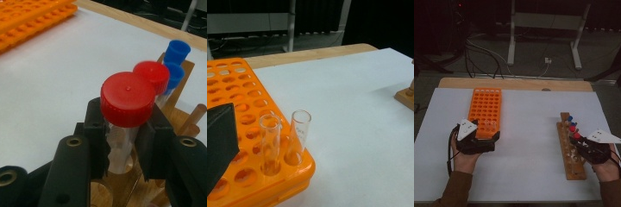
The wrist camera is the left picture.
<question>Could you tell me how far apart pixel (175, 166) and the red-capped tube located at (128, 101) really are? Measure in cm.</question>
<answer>Approximately 3.0 centimeters</answer>
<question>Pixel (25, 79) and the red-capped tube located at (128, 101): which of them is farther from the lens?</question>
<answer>Pixel (25, 79)</answer>
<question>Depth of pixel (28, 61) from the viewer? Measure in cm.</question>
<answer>Approximately 31.3 centimeters</answer>
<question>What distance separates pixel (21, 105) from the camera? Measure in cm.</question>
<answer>Approximately 25.1 centimeters</answer>
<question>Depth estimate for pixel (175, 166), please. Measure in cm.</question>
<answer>Approximately 7.0 centimeters</answer>
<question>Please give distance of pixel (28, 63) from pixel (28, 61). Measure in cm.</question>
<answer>Approximately 0.5 centimeters</answer>
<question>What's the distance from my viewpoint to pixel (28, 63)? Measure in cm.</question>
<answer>Approximately 31.0 centimeters</answer>
